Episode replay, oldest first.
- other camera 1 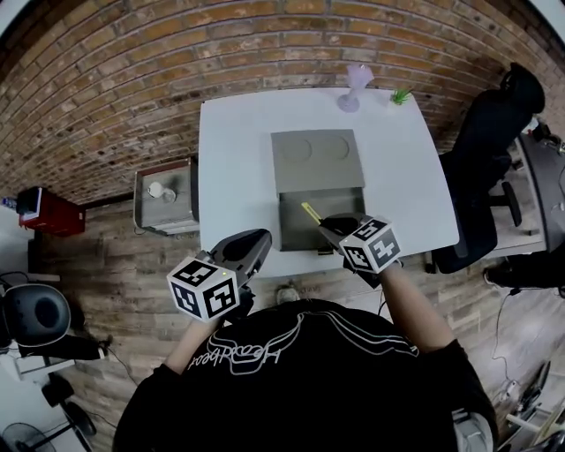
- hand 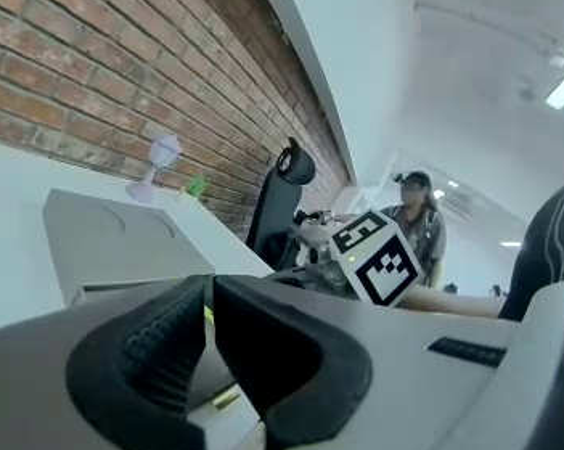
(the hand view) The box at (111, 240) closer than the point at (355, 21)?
yes
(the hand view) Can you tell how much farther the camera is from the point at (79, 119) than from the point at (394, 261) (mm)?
129 millimetres farther.
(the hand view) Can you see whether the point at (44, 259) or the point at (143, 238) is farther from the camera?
Probably the point at (143, 238).
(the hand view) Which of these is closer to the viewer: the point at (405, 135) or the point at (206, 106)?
The point at (206, 106) is closer to the camera.
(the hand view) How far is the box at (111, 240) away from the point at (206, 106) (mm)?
It's about 521 millimetres.
